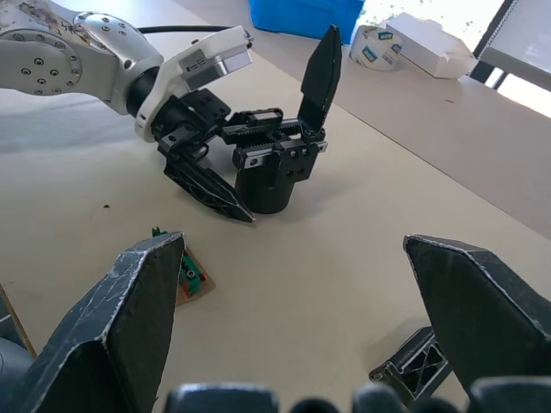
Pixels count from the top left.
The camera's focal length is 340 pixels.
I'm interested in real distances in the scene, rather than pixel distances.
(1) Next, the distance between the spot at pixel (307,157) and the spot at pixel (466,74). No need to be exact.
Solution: That's roughly 56cm.
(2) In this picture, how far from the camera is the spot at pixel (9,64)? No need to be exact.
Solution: 22cm or so.
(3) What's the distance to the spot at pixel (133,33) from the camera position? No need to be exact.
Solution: 26cm.
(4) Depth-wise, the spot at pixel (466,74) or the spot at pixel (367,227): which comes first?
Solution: Pretty sure it's the spot at pixel (367,227).
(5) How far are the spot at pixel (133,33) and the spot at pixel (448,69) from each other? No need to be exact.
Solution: Best guess: 52cm.
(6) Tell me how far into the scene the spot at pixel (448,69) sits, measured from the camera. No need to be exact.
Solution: Its depth is about 58cm.
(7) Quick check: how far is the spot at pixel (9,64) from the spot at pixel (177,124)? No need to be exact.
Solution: Around 11cm.
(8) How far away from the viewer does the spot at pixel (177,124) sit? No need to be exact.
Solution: The spot at pixel (177,124) sits about 24cm away.
